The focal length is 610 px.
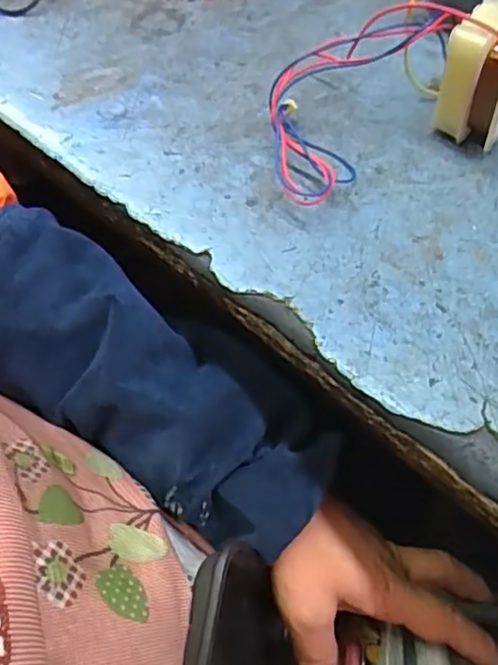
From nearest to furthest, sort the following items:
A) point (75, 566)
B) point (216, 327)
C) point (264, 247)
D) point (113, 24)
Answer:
point (75, 566) → point (264, 247) → point (216, 327) → point (113, 24)

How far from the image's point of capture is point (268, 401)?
34.7 centimetres

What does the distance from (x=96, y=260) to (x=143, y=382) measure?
0.080 m

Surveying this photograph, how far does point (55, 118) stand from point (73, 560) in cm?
26.8

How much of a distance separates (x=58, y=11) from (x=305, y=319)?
32.2 centimetres

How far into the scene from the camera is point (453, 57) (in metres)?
0.302

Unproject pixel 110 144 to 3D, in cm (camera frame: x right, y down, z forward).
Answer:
(-8.1, -11.0, 36.8)

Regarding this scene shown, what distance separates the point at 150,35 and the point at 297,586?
360mm

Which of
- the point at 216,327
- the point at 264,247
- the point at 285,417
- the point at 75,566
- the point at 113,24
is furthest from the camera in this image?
the point at 113,24

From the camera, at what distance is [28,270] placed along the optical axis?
12.63 inches

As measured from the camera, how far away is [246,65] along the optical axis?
39.4cm

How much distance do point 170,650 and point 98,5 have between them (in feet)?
1.381

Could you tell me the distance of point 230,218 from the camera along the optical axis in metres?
0.326

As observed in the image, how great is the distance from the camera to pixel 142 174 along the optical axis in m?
0.350

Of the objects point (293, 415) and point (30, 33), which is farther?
point (30, 33)

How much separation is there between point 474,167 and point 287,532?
21.8cm

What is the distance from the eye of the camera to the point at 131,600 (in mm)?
253

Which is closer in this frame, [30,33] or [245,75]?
[245,75]

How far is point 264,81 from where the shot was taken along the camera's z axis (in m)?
0.381

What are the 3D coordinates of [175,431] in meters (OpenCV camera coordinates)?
(-0.037, 0.050, 0.308)

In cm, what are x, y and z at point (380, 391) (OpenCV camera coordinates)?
(5.6, 2.6, 25.9)

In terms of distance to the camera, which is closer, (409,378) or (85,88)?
(409,378)

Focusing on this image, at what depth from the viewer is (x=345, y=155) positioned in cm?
34.2
